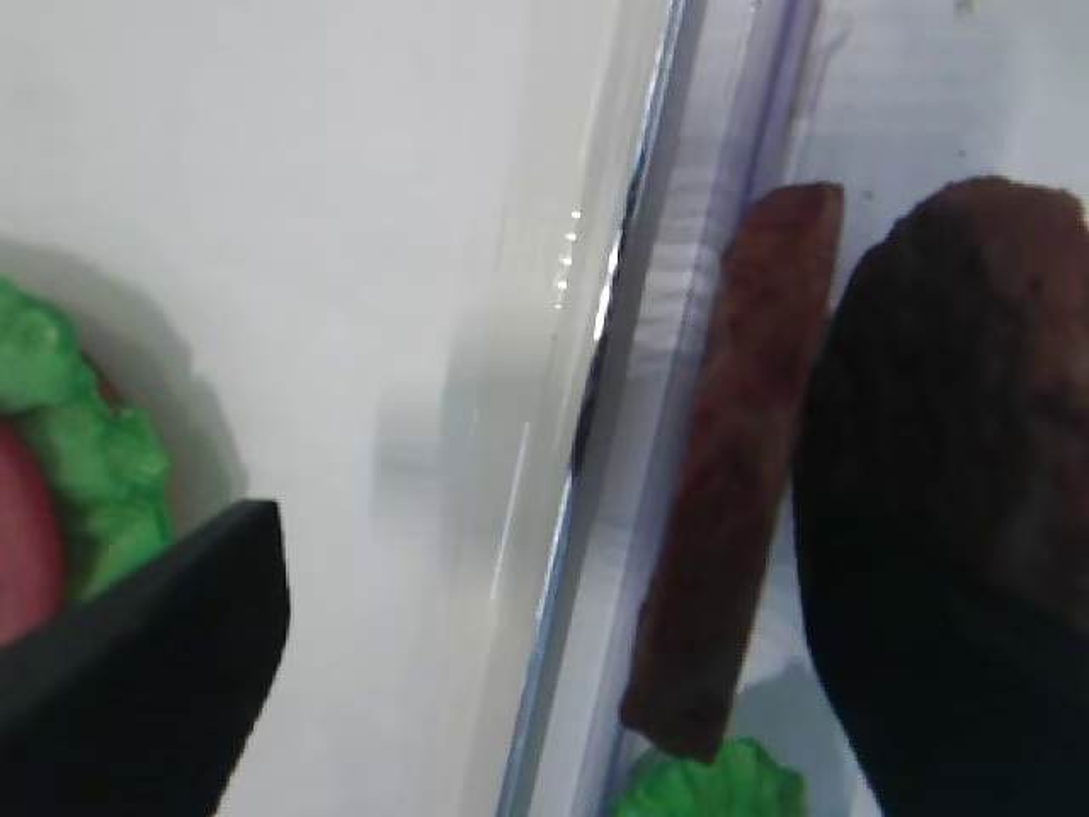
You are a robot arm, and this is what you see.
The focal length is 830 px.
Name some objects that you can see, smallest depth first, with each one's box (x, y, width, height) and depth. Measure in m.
- brown sausage: [621, 184, 223, 579]; 0.102 m
- red tomato slice: [0, 422, 65, 225]; 0.164 m
- green lettuce: [0, 277, 172, 326]; 0.168 m
- clear plastic container: [531, 0, 558, 817]; 0.173 m

